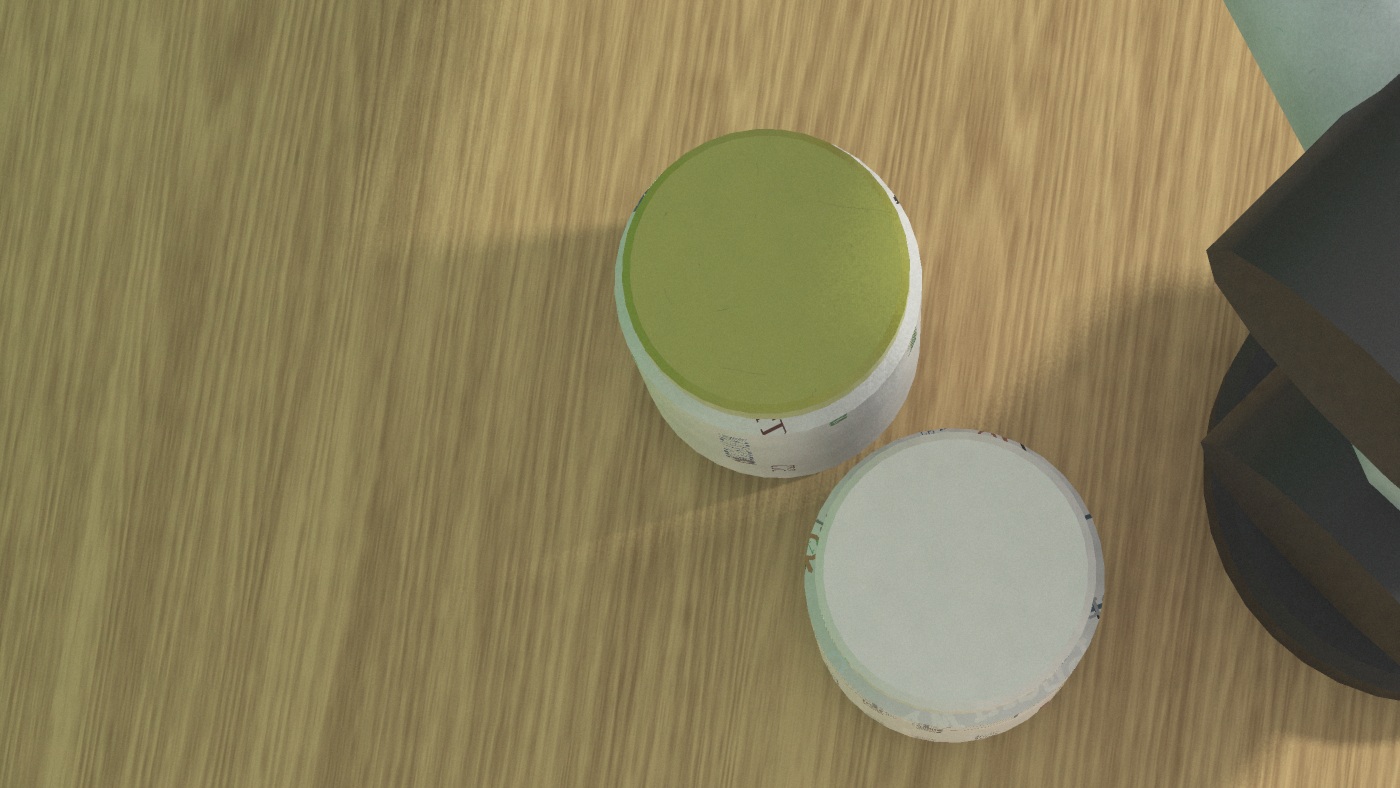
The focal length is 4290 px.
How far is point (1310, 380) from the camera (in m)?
0.831
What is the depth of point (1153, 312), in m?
1.119
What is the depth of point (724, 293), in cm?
99.9
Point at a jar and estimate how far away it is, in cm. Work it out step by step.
Location: (953, 584)
Edges: (814, 631), (1098, 536)
Size in the image = √((1098 - 814)² + (631 - 536)²) = 299 px
Actual size ≈ 7.2 cm
Distance = focal length × actual size / size in the image = 4290 × 7.2 / 299 = 103.3 cm
